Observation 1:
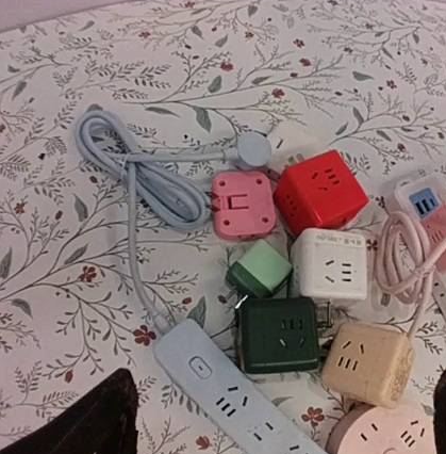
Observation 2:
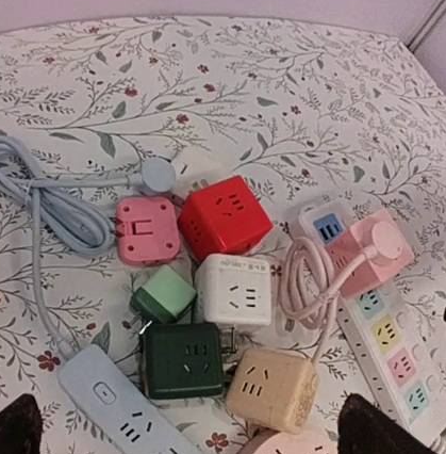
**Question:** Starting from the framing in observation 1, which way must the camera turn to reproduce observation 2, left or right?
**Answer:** Right.

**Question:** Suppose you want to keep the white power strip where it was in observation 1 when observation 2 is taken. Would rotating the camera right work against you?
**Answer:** Yes.

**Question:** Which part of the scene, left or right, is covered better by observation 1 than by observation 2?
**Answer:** Left.

